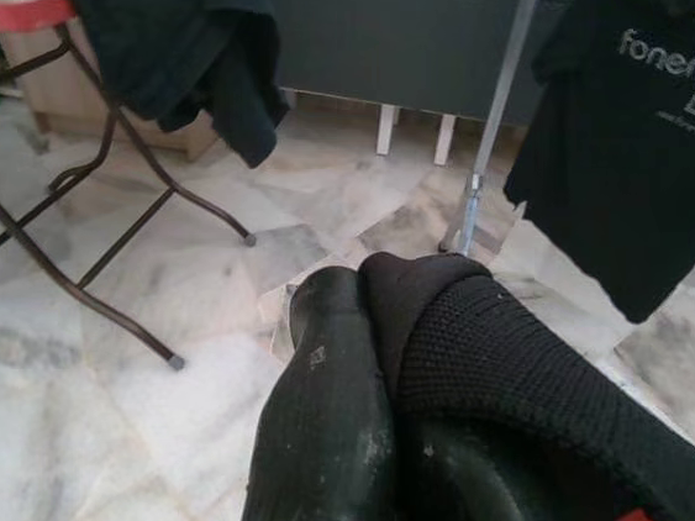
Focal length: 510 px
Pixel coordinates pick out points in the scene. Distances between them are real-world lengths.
The spot at pixel [654, 46] from the spot at pixel [58, 320], distance? Round it. Don't use digits.
Answer:
One hundred seventeen centimetres
The spot at pixel [424, 304] from the spot at pixel [45, 261], distance? Round it. Don't use digits.
Answer:
Ninety-three centimetres
The spot at pixel [435, 299] from the spot at pixel [42, 459], distance? Round it. Don't use digits.
Answer:
Ninety-seven centimetres
How far off is the spot at pixel [424, 304] from whoever took this picture? Round it. Don't use digits.
Answer:
Seven centimetres
